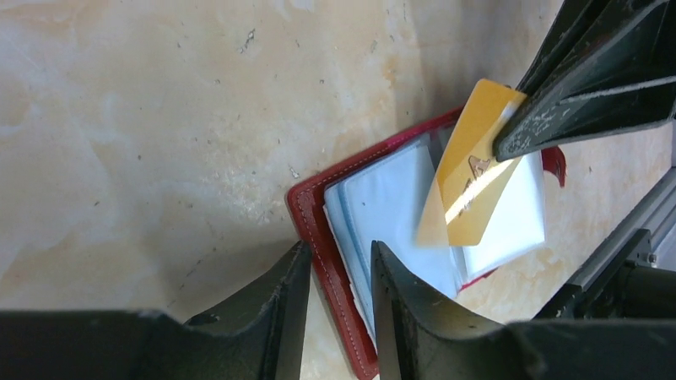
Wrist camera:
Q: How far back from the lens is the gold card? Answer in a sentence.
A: The camera is separated from the gold card by 18.5 centimeters.
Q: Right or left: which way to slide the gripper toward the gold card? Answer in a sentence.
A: From the hand's current position, the gold card is to the right.
